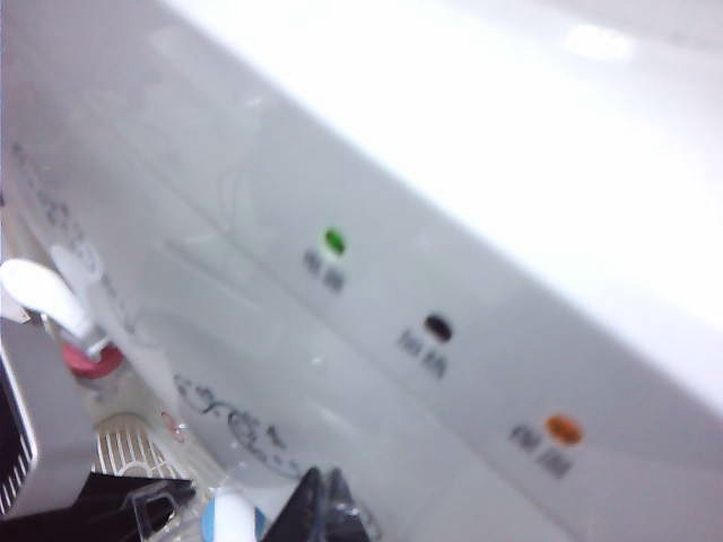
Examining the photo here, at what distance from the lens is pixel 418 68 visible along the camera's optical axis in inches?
3.52

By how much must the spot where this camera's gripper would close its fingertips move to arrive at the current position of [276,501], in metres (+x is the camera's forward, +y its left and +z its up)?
(0.066, 0.020, -0.036)

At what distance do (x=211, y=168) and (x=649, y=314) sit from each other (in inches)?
3.31

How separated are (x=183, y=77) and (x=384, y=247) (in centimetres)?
5.4

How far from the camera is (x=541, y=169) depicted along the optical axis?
0.253ft

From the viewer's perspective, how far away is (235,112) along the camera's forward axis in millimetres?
94

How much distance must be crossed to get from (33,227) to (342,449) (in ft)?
0.601

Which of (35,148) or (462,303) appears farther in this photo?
(35,148)

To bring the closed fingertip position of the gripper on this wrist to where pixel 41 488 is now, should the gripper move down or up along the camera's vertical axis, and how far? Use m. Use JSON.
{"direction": "down", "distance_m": 0.027}

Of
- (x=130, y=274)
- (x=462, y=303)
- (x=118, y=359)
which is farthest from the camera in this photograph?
(x=118, y=359)

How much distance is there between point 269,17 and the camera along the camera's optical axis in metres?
0.091

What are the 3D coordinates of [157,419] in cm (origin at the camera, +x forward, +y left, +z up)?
(38.5, 15.7, -11.2)

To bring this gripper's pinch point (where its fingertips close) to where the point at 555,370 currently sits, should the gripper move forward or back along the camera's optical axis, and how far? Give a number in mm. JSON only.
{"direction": "back", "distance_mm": 23}

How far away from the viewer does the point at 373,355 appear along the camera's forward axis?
0.319 feet

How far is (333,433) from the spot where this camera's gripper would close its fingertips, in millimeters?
24

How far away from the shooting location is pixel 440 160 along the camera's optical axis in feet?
0.250

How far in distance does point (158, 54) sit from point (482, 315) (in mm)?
82

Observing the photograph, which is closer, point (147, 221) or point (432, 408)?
point (432, 408)

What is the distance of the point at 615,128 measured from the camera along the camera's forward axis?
91mm

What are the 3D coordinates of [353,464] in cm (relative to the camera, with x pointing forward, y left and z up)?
(12.0, 0.3, -4.6)

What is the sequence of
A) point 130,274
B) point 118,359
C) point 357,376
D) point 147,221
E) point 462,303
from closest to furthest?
point 462,303
point 357,376
point 147,221
point 130,274
point 118,359

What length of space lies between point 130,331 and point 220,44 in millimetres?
127

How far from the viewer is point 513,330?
0.074 m

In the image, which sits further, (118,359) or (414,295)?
(118,359)

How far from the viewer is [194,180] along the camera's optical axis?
0.113 m

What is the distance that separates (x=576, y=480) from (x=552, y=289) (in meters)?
0.032

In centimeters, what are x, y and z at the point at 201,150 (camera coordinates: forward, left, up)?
(10.7, 3.4, 2.5)
